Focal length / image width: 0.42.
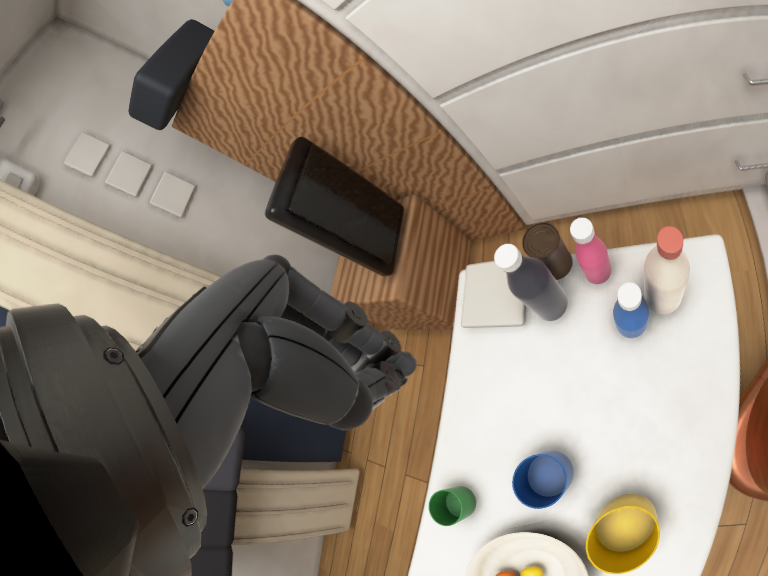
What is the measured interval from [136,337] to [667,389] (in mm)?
1409

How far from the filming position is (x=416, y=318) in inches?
55.38

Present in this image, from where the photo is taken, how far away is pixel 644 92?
554 millimetres

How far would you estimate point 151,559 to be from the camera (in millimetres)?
25

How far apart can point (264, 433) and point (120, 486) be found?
60.91 inches

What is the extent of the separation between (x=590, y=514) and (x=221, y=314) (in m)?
0.577

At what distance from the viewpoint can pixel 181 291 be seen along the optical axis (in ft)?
3.354

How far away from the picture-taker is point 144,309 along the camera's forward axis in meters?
0.913

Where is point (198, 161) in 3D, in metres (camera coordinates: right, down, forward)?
(-0.925, -0.631, 1.328)

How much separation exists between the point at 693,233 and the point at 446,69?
1.101m

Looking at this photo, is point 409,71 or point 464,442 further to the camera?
point 409,71

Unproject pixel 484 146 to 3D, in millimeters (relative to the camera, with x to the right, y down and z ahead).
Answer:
(337, -475, 968)

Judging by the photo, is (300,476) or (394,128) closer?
(394,128)

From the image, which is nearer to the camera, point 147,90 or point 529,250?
point 529,250

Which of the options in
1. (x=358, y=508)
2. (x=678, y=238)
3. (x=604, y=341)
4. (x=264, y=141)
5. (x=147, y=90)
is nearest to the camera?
(x=678, y=238)

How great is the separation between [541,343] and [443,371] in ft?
3.278

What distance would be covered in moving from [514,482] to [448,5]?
955 millimetres

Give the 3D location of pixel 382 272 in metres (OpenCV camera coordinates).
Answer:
(-0.006, -0.057, 1.184)

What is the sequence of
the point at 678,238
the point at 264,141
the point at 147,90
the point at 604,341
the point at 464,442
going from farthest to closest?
the point at 264,141 > the point at 147,90 > the point at 464,442 > the point at 604,341 > the point at 678,238

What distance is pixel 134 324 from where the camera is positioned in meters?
0.880

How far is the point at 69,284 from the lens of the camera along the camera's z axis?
70.9cm

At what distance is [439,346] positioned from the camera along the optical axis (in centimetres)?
154.0

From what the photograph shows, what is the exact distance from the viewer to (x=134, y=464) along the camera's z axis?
30 millimetres
